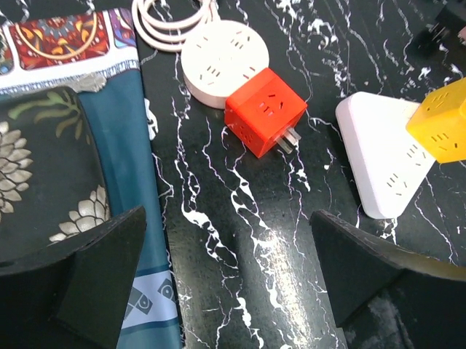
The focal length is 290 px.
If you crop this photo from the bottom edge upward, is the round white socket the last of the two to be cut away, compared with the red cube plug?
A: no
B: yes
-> B
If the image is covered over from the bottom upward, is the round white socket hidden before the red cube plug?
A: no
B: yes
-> A
